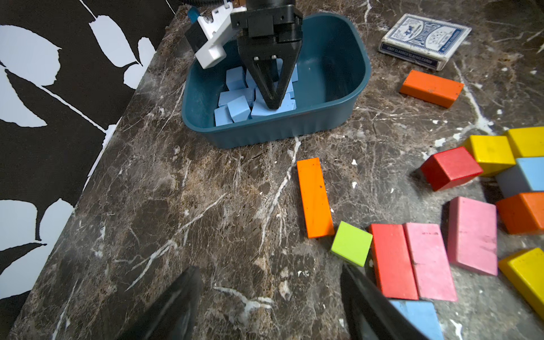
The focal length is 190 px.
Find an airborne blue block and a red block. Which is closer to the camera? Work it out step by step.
Airborne blue block: at (235, 82), depth: about 31.8 cm
Red block: at (395, 280), depth: about 17.4 cm
Compare the depths: 17.4 < 31.8
Closer: red block
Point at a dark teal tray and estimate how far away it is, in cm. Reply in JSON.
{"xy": [333, 63], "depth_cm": 31.0}
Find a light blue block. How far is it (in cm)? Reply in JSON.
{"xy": [418, 312], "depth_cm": 16.2}
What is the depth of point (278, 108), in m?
0.272
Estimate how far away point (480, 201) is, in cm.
18.3
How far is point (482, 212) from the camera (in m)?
0.179
